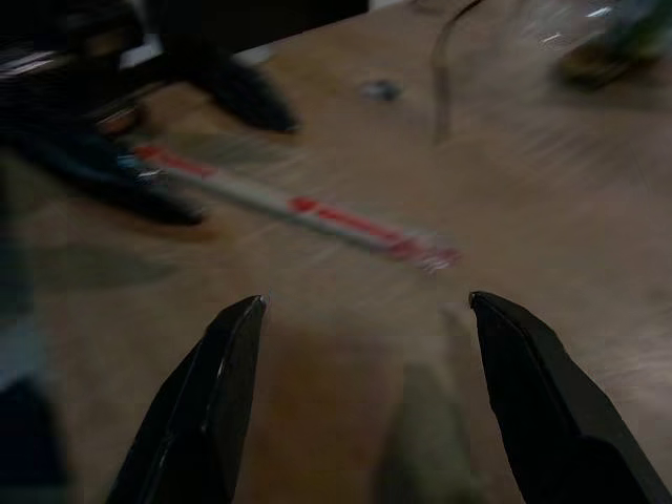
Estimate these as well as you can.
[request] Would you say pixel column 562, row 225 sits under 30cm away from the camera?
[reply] Yes
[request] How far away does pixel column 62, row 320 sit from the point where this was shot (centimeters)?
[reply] Relative to the camera, pixel column 62, row 320 sits at a depth of 14.4cm.
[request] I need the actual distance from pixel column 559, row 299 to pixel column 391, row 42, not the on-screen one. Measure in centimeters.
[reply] The straight-line distance between pixel column 559, row 299 and pixel column 391, row 42 is 22.7cm.
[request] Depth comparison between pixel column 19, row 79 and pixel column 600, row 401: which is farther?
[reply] Of pixel column 19, row 79 and pixel column 600, row 401, the more distant from the viewpoint is pixel column 19, row 79.
